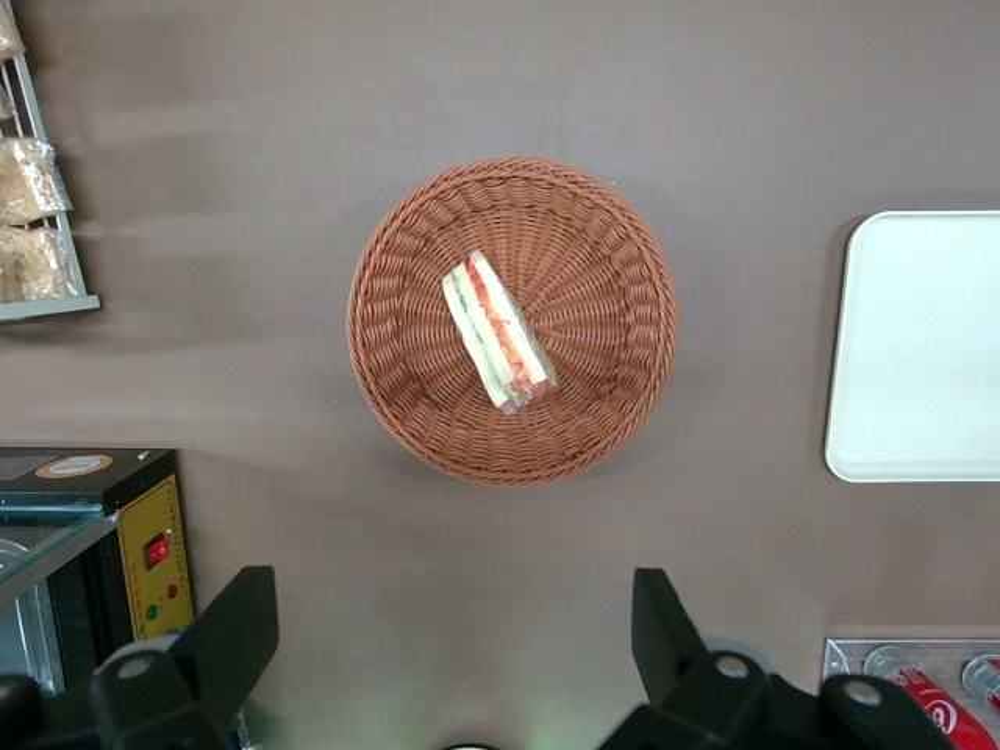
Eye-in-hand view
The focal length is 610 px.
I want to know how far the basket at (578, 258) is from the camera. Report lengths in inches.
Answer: 22.2 inches
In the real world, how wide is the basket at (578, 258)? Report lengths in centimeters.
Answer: 29.1 centimeters
